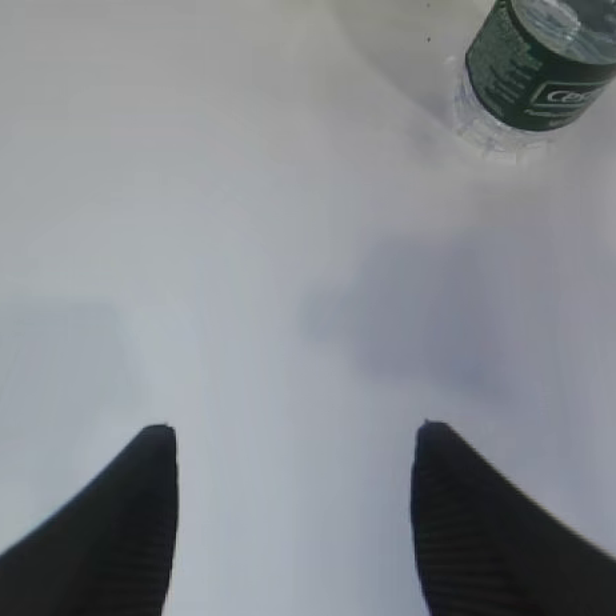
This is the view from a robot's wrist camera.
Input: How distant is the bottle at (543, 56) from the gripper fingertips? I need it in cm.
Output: Approximately 21 centimeters.
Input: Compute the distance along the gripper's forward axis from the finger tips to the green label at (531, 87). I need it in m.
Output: Approximately 0.18 meters.
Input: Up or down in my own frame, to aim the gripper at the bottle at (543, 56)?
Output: Up.
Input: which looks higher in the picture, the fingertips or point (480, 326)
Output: Point (480, 326).
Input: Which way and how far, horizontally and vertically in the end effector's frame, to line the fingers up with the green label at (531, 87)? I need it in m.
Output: 0.10 meters right, 0.06 meters up.
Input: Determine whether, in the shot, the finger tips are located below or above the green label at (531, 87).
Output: Below.
